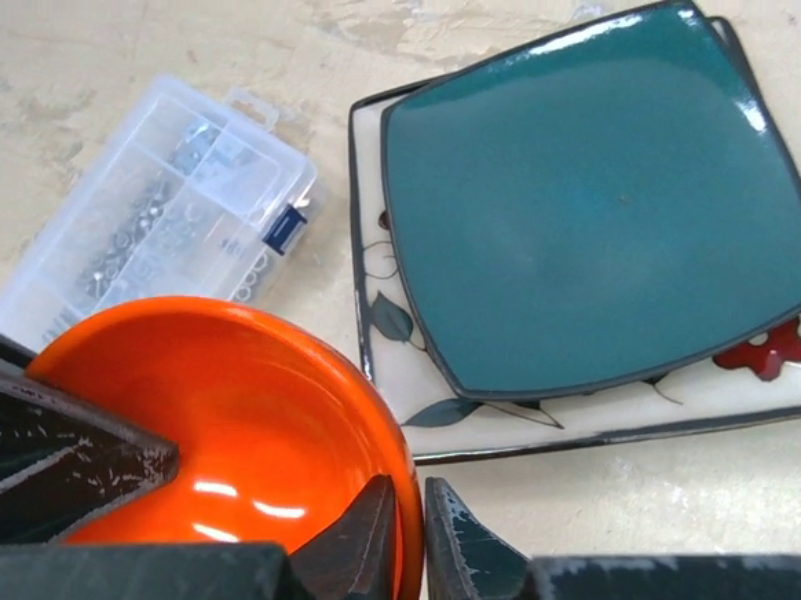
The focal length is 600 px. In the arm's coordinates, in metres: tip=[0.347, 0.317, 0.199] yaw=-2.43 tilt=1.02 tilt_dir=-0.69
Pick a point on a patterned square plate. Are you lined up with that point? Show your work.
Patterned square plate: at (776, 379)
Going straight down, the gripper lands at: (409, 485)
Error right in the picture ≈ 0.128 m
Error up in the picture ≈ 0.046 m
Picture right, in the arm's axes = (cos(yaw), sin(yaw)) = (cos(-2.43), sin(-2.43)) = (-0.757, -0.653)
Picture up, in the arm's axes = (-sin(yaw), cos(yaw)) = (0.653, -0.757)
Move = error right × picture right + error up × picture up = 0.128 × (-0.757, -0.653) + 0.046 × (0.653, -0.757) = (-0.067, -0.118) m
Goal = tip + move = (0.347, 0.317) + (-0.067, -0.118) = (0.280, 0.199) m
Length of the move = √((-0.067)² + (-0.118)²) = 0.136 m
Lined up (within 0.02 m)? 0.136 ≥ 0.02, so no
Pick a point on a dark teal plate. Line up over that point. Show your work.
Dark teal plate: at (596, 207)
Going straight down, the gripper lands at: (409, 485)
Error right in the picture ≈ 0.059 m
Error up in the picture ≈ 0.133 m
Picture right, in the arm's axes = (cos(yaw), sin(yaw)) = (cos(-2.43), sin(-2.43)) = (-0.757, -0.653)
Picture up, in the arm's axes = (-sin(yaw), cos(yaw)) = (0.653, -0.757)
Move = error right × picture right + error up × picture up = 0.059 × (-0.757, -0.653) + 0.133 × (0.653, -0.757) = (0.042, -0.139) m
Goal = tip + move = (0.347, 0.317) + (0.042, -0.139) = (0.389, 0.178) m
Length of the move = √(0.042² + (-0.139)²) = 0.145 m
Lined up to begin with (within 0.02 m)? 0.145 ≥ 0.02, so no
